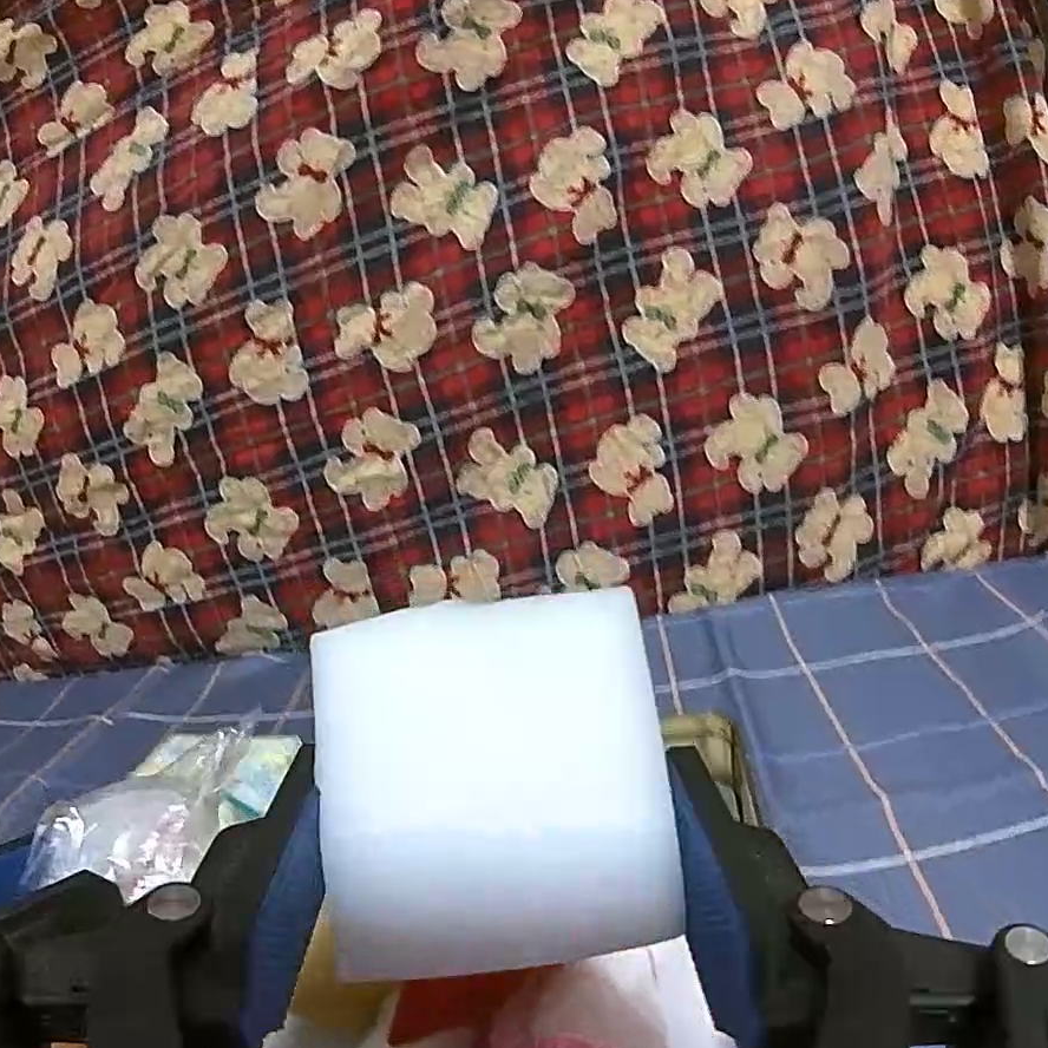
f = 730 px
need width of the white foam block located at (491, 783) 2.0 in
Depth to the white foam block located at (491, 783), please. 3.9 in
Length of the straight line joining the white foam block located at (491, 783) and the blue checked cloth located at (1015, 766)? 12.9 in
